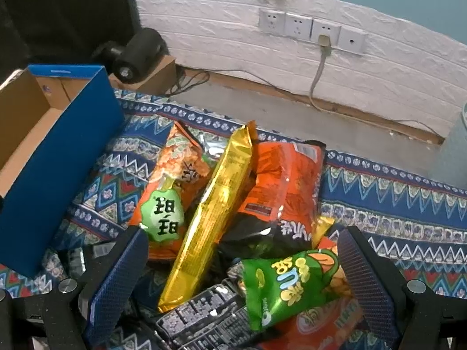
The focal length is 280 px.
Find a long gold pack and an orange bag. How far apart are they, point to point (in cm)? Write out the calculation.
Long gold pack: at (210, 212), depth ≈ 26.8 cm
Orange bag: at (181, 188), depth ≈ 29.1 cm
Offset in the image plane ≈ 4.0 cm
Depth offset = 29.1 − 26.8 = 2.3 cm
Distance = √(offset in the image plane² + depth offset²) = √(4.0² + 2.3²) = 4.6 cm
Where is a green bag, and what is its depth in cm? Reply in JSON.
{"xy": [291, 289], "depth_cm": 21.5}
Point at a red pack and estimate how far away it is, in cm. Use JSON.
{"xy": [318, 341], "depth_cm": 22.4}
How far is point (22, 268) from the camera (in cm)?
24.3
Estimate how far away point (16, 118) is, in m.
0.390
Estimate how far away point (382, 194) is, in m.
0.339
